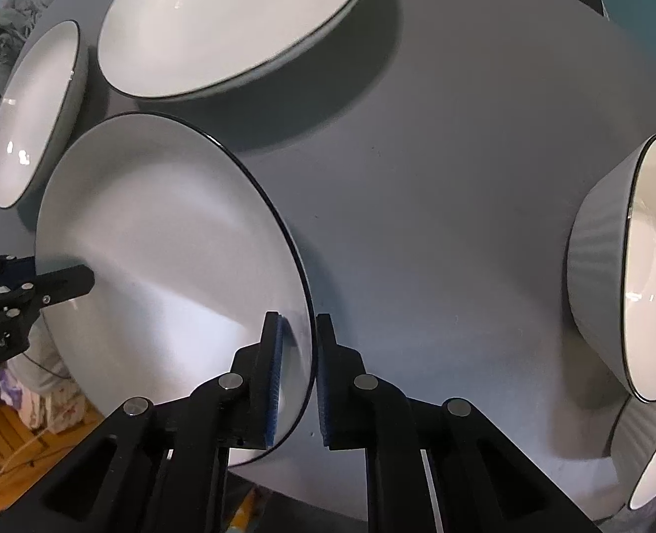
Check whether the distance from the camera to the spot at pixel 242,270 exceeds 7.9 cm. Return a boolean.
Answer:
true
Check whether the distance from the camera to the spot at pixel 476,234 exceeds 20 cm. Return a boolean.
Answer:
false
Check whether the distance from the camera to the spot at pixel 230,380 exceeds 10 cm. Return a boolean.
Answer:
false
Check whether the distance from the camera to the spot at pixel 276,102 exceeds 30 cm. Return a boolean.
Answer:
false
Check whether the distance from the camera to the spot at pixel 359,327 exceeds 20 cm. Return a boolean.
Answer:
false
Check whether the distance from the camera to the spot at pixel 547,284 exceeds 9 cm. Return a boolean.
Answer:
true
